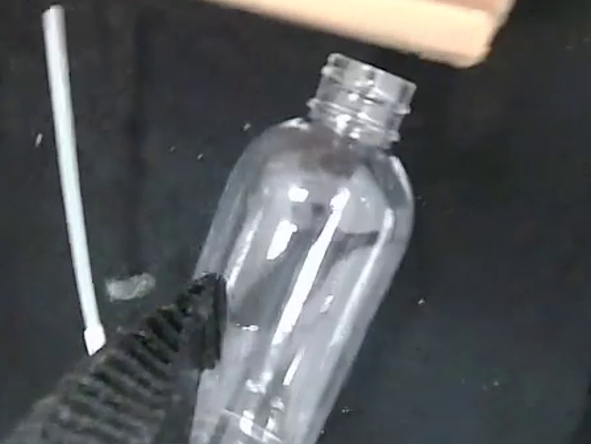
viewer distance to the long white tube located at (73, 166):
0.154 m
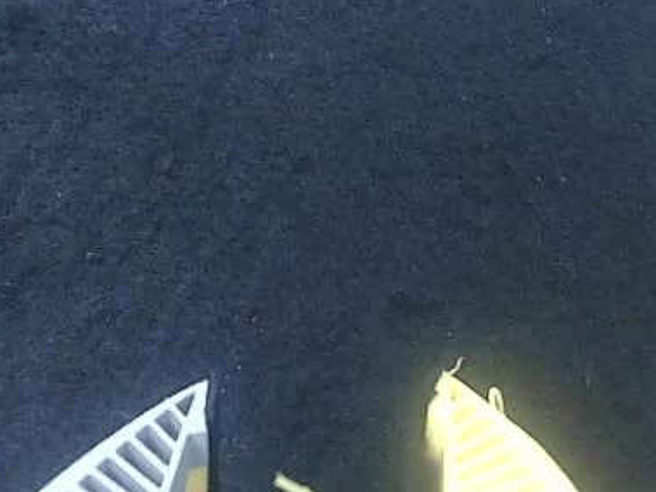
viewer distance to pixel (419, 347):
0.201 m
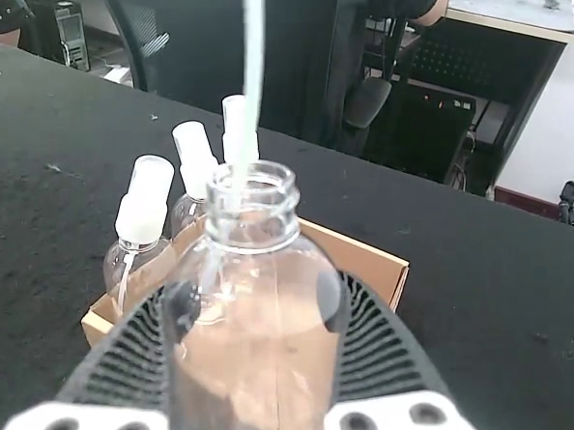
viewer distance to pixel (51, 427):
0.073 m
